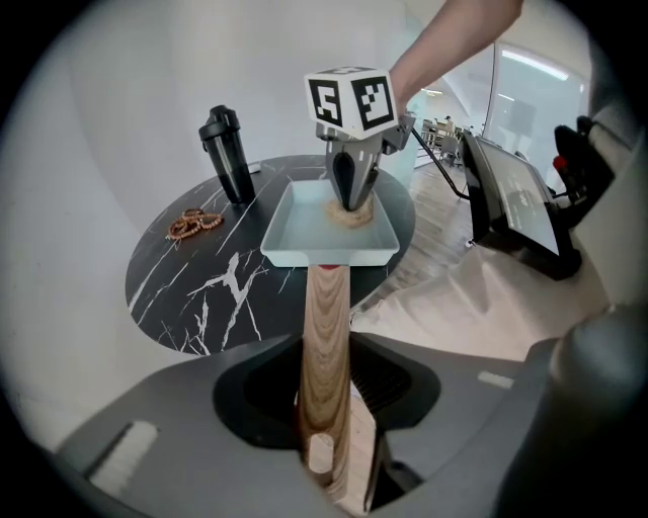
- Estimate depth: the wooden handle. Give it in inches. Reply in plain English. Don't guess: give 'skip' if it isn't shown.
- 3.8 in, roughly.
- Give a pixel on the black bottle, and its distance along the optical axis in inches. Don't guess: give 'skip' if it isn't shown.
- column 229, row 153, 10.0 in
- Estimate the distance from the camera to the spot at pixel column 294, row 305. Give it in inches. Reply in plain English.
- 6.4 in from the camera.
